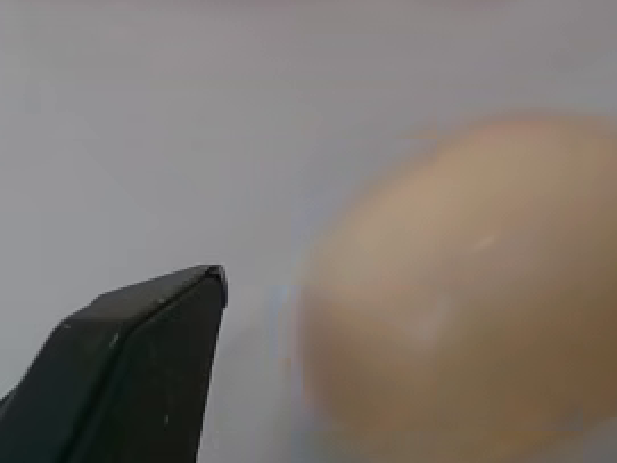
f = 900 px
[INFO] camera proximity the spot at pixel (x=588, y=372) vs the spot at pixel (x=479, y=35): the spot at pixel (x=588, y=372)
[INFO] the spot at pixel (x=313, y=334) distance to camera: 10 cm
[INFO] camera range to the spot at pixel (x=385, y=397): 9 cm
[INFO] est. distance the spot at pixel (x=533, y=370) to the spot at pixel (x=445, y=416): 1 cm
